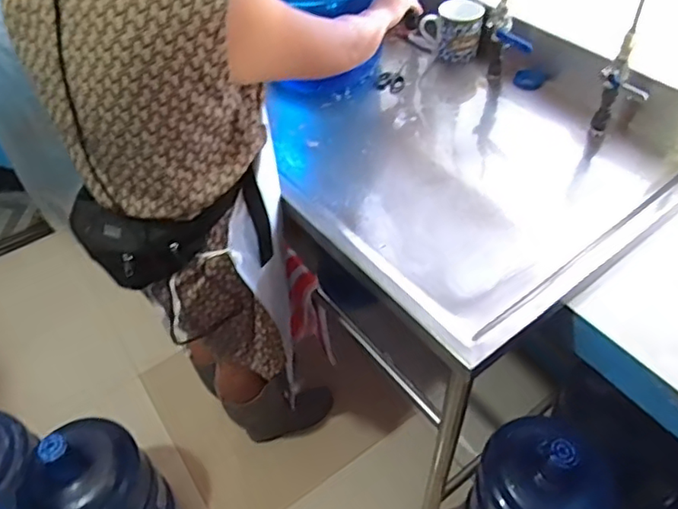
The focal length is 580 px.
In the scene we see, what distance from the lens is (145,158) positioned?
0.727 meters

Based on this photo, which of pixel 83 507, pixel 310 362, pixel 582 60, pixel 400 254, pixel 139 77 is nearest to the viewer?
pixel 139 77

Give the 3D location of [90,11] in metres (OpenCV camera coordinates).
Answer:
(-0.276, -0.270, 0.625)

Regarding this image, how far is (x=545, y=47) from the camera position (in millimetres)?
1093

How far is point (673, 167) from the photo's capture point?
3.378 feet

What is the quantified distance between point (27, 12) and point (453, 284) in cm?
66.3

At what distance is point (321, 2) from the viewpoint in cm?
104.3

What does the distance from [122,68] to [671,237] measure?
1.006 m

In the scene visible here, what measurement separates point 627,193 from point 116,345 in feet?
4.906

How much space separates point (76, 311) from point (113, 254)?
3.523ft

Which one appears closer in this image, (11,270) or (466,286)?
(466,286)

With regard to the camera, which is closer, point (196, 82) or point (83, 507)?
point (196, 82)

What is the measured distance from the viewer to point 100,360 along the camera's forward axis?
1.837m

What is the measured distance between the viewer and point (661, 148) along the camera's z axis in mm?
1026

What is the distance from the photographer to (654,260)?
1.137 metres

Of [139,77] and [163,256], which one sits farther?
[163,256]

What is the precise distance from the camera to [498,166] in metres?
1.239

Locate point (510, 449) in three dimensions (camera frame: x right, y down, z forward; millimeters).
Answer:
(355, 401, 1213)

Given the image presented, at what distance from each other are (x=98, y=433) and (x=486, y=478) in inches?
31.99

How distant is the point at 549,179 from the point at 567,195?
49 mm

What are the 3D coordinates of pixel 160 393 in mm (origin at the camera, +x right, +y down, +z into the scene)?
(-533, 413, 1728)

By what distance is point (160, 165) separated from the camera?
29.04 inches

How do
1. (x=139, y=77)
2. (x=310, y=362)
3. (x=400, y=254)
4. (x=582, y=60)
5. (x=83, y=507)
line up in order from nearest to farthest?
(x=139, y=77) → (x=400, y=254) → (x=582, y=60) → (x=83, y=507) → (x=310, y=362)
